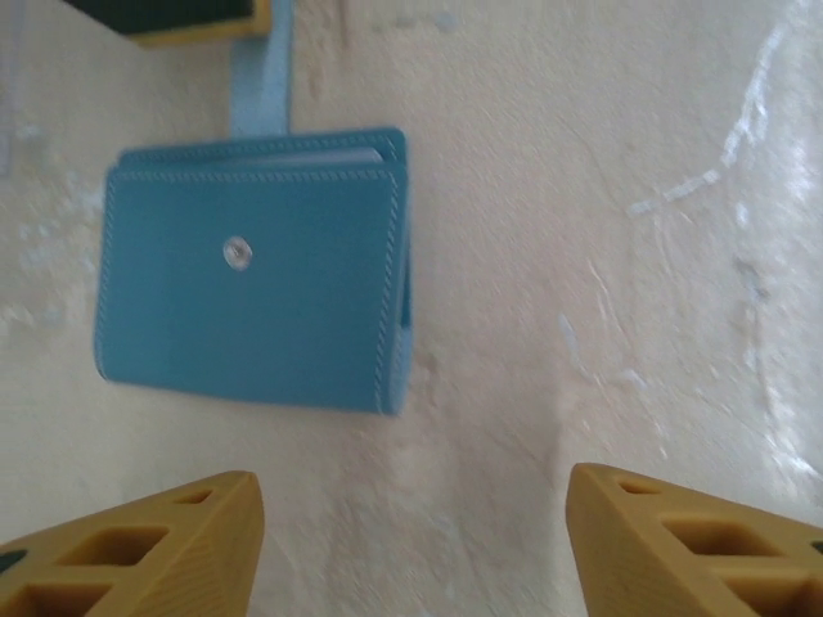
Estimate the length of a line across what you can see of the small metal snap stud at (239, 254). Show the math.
True size ≈ 1.0 cm
Endpoints: (226, 241), (249, 264)
Size in the image = √((249 − 226)² + (264 − 241)²) = 33 px
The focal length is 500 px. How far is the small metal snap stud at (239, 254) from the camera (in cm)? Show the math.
Depth = focal length × true size / size in the image = 500 × 1.0 / 33 = 15.2 cm
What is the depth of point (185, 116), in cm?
16.9
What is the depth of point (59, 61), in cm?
18.2
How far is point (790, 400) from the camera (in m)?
0.126
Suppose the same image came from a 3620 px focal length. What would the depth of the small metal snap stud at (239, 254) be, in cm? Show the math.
Depth = focal length × true size / size in the image = 3620 × 1.0 / 33 = 109.7 cm
